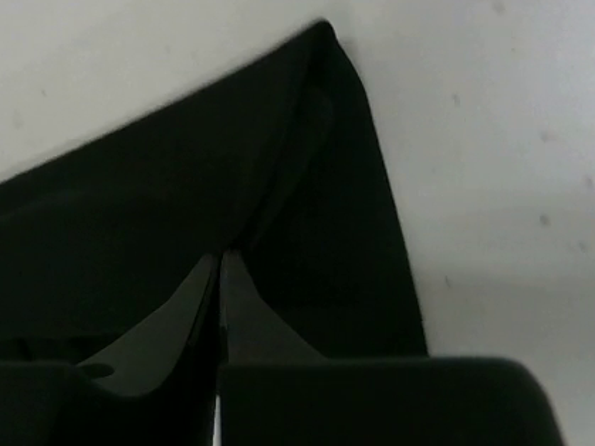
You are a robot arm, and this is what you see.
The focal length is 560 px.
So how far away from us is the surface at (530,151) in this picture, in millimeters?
Approximately 207 mm.

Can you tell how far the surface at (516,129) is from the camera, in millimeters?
It's about 209 mm away.

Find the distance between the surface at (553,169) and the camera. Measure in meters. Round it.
The depth is 0.20 m.

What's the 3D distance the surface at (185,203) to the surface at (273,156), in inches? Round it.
I'd say 2 in.

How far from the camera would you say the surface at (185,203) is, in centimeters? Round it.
It's roughly 27 cm from the lens.

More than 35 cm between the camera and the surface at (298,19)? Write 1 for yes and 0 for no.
0

